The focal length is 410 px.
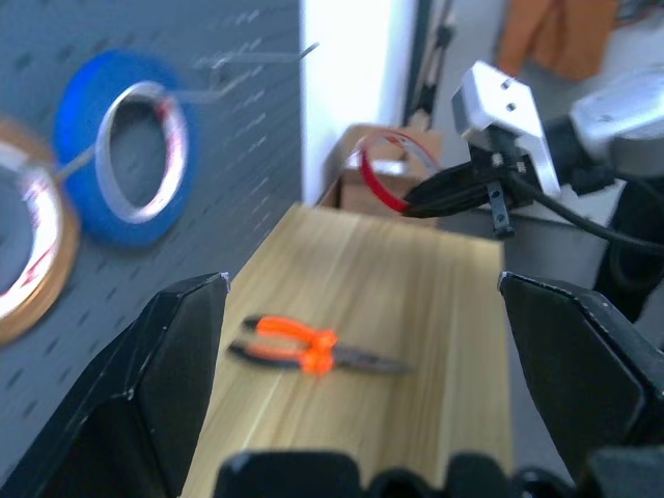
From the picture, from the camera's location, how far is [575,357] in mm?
75

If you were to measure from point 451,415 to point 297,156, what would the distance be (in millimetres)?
385

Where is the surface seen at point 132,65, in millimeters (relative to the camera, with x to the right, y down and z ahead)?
(-113, -105, 229)

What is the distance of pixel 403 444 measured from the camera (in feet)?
1.001

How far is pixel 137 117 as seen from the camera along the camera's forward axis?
0.825ft

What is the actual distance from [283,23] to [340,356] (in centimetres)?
35.1

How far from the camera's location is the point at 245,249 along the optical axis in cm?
46.2

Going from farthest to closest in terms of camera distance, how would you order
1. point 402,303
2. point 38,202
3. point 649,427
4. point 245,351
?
point 402,303 > point 245,351 > point 38,202 > point 649,427

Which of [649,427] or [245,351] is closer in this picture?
[649,427]

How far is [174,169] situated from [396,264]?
0.286m

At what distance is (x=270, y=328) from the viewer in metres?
0.383

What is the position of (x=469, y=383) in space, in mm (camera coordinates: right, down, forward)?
(120, 115, 353)

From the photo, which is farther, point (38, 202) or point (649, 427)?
point (38, 202)

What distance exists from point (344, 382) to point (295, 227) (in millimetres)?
245

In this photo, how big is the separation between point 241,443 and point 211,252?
175 millimetres

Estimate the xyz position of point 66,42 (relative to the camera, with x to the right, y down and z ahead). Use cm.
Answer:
(-13.5, -10.7, 20.6)

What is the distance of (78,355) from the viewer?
253mm

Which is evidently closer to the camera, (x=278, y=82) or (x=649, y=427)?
(x=649, y=427)

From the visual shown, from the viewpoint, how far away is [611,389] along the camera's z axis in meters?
0.066

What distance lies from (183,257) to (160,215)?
0.252ft

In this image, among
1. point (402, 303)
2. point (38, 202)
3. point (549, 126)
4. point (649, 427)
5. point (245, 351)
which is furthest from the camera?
point (402, 303)

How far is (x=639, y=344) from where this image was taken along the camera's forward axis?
0.067 meters

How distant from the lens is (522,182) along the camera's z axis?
0.262 metres
